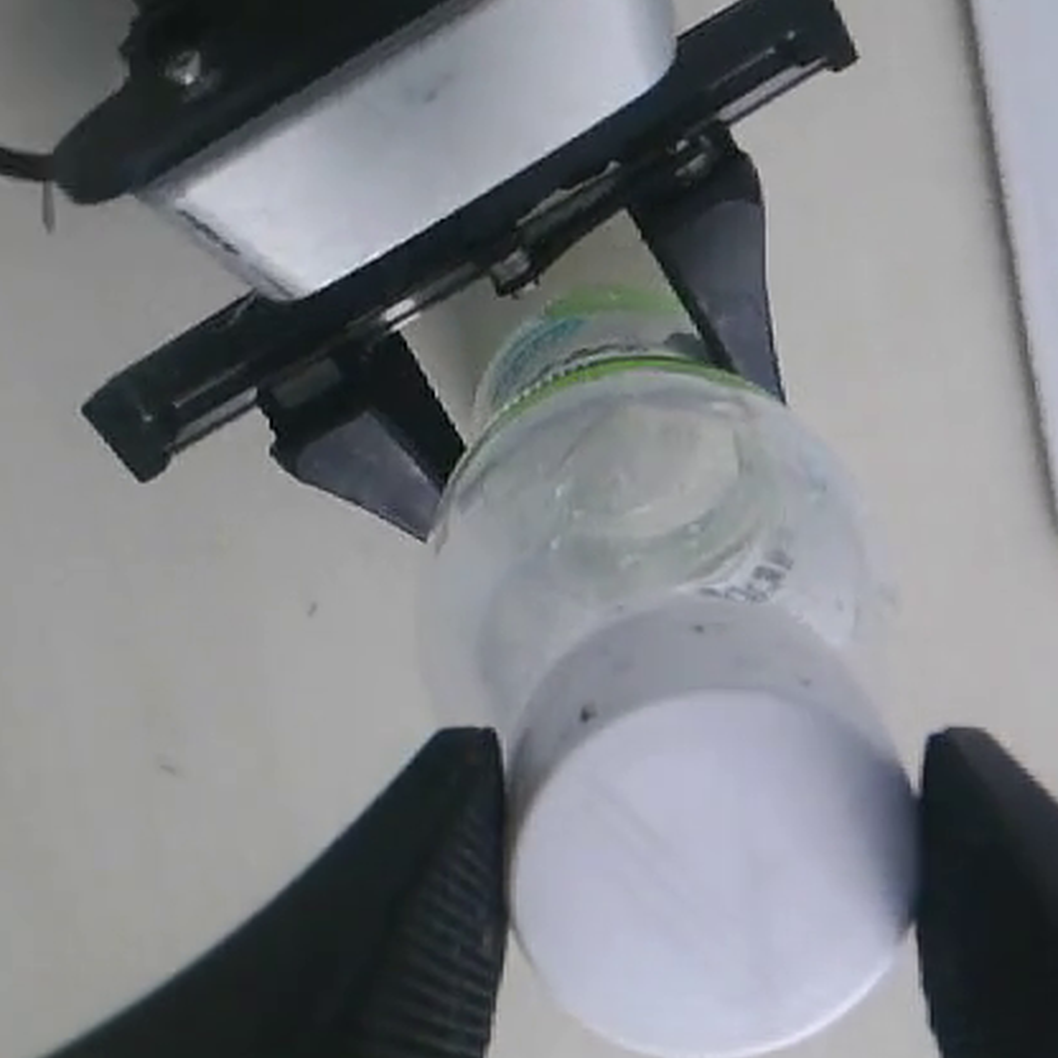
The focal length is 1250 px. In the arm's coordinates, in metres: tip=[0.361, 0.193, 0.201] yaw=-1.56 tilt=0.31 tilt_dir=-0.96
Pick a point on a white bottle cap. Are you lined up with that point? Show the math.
White bottle cap: pixel (718, 860)
Spot straight below the gripper: (478, 446)
Gap right in the picture ≈ -0.005 m (as if seen from straight overhead; perspective puts the point's pixel right of the landing spot)
Gap up in the picture ≈ 0.006 m (as if seen from straight overhead; perspective puts the point's pixel below the landing spot)
Picture right, in the arm's axes = (cos(yaw), sin(yaw)) = (cos(-1.56), sin(-1.56)) = (0.011, -1.000)
Picture up, in the arm's axes = (-sin(yaw), cos(yaw)) = (1.000, 0.011)
Move = gap right × picture right + gap up × picture up = -0.005 × (0.011, -1.000) + 0.006 × (1.000, 0.011) = (0.006, 0.005) m
Target = tip + move = (0.361, 0.193) + (0.006, 0.005) = (0.367, 0.198) m
Length of the move = √(0.006² + 0.005²) = 0.008 m
Lined up (within 0.02 m)? 0.008 < 0.02, so yes
